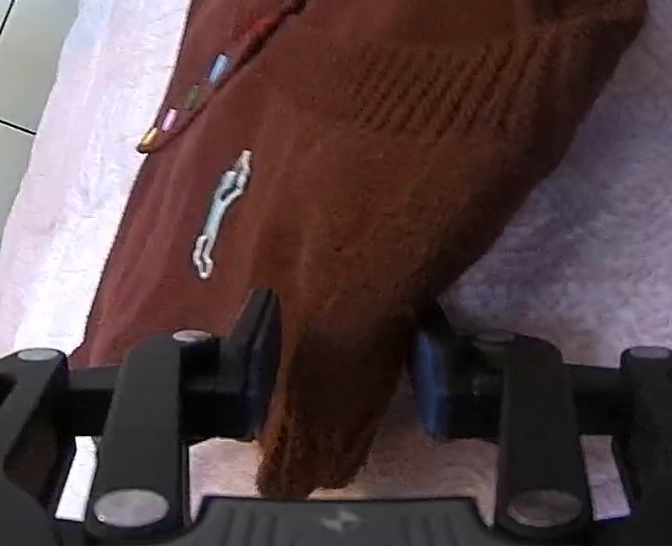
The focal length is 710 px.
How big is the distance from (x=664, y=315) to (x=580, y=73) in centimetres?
5.3

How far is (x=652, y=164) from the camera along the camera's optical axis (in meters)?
0.14

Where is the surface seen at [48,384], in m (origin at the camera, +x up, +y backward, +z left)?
(-0.016, -0.089, 0.038)

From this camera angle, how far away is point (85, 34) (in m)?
1.23

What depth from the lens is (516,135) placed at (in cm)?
13.3

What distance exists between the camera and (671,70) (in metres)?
0.14

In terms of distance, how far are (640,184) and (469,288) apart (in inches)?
1.73

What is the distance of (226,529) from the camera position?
6.4cm

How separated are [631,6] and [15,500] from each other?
0.486ft

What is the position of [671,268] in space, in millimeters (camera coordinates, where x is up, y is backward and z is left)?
(-1, -135, -69)

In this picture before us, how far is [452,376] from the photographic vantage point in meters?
0.10

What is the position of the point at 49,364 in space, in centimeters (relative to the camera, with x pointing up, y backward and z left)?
(-1.4, -9.3, 4.0)

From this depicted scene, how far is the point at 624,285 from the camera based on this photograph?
139 mm

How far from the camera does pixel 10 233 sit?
4.192 feet

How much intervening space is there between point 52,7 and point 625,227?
7.905ft

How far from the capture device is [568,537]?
6.3 centimetres
